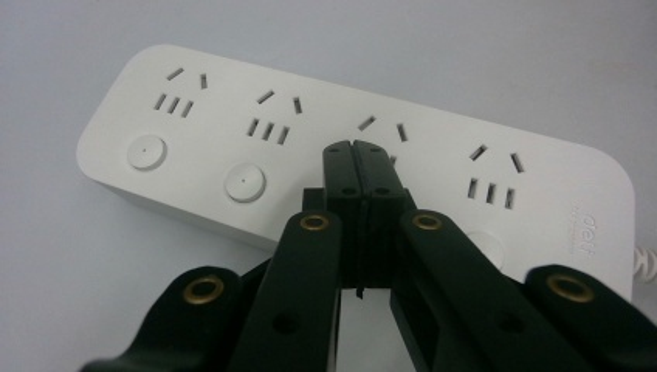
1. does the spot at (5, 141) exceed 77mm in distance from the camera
Yes.
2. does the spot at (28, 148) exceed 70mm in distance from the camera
Yes.
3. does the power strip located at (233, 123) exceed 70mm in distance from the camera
Yes.
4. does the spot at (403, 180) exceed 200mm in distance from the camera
No.
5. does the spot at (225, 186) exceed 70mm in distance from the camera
Yes.
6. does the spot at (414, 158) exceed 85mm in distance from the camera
Yes.
